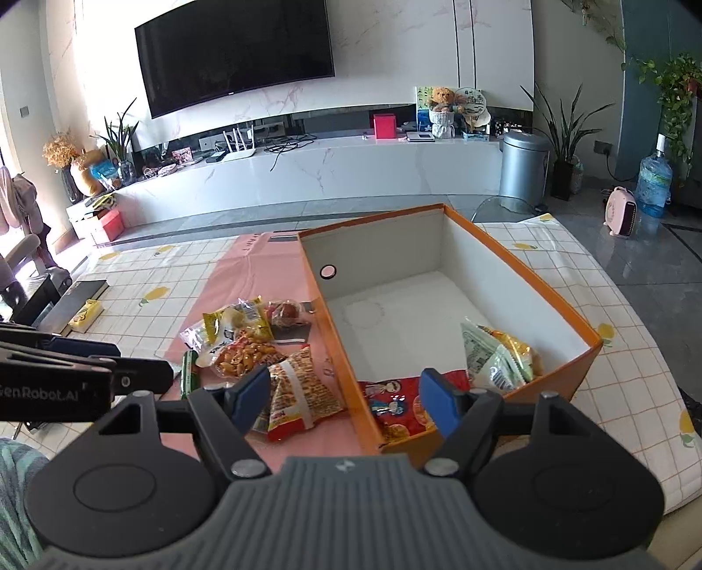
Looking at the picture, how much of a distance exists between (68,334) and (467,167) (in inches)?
73.27

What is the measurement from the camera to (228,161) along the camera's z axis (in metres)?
1.693

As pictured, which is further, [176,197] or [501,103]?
[176,197]

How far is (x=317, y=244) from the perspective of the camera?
42.3cm

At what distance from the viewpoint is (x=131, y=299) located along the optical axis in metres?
0.547

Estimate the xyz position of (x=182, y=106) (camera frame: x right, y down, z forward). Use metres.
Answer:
(-1.021, -1.172, 1.603)

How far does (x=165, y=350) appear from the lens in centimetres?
42.9

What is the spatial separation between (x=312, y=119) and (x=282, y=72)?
37.5cm

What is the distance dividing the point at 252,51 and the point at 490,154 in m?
1.444

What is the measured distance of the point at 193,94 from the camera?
1555 millimetres

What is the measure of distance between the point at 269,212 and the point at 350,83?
0.889 m

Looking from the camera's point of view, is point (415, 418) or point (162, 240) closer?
point (415, 418)

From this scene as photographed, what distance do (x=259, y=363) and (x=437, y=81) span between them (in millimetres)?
1862

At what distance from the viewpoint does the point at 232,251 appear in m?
0.629

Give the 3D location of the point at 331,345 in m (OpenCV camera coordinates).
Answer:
(-0.016, 0.050, 0.325)

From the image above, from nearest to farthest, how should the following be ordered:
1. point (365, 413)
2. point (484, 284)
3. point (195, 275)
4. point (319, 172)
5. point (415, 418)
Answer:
point (365, 413)
point (415, 418)
point (484, 284)
point (195, 275)
point (319, 172)

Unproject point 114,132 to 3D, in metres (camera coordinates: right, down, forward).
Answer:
(-1.649, -1.161, 1.676)

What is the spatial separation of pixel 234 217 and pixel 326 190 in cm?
55.6

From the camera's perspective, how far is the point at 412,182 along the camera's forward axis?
67.93 inches

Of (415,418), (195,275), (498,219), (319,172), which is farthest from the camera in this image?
(319,172)

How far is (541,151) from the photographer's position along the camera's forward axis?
1310mm

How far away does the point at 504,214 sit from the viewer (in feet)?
4.997

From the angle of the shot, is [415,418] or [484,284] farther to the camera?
[484,284]
